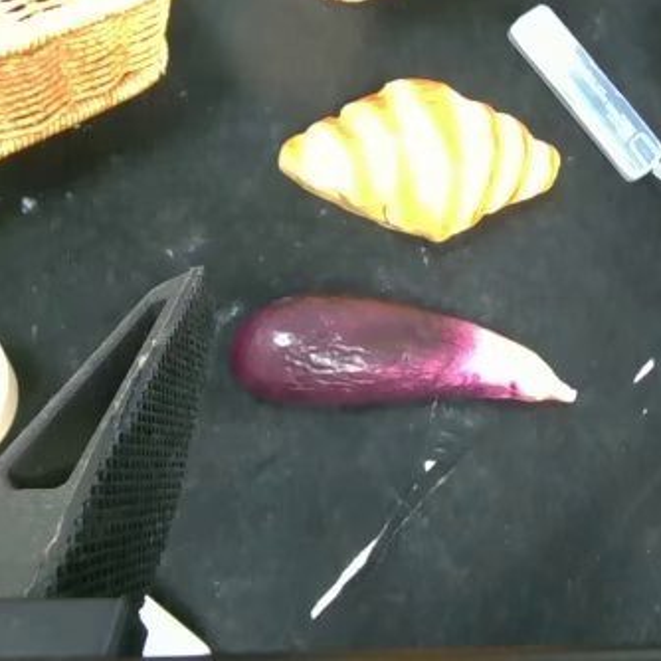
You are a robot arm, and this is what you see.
Input: For the purple eggplant at <392, 353>, is its width over 7 centimetres?
Output: no
